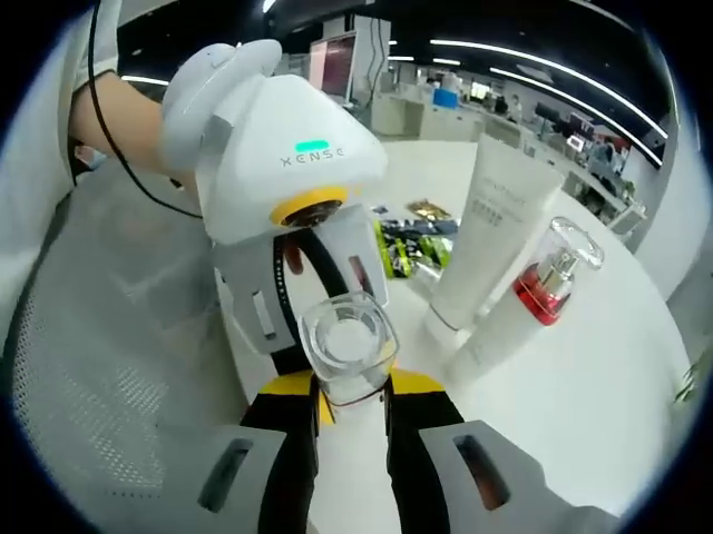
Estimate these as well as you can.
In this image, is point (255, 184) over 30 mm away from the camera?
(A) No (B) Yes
B
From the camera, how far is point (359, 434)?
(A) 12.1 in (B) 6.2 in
B
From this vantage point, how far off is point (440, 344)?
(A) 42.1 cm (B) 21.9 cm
B
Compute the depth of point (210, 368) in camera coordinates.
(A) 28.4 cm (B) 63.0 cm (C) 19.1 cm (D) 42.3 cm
C
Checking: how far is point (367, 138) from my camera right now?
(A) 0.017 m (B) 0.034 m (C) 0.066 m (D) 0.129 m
C
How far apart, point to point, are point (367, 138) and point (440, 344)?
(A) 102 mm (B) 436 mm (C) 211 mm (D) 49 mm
C
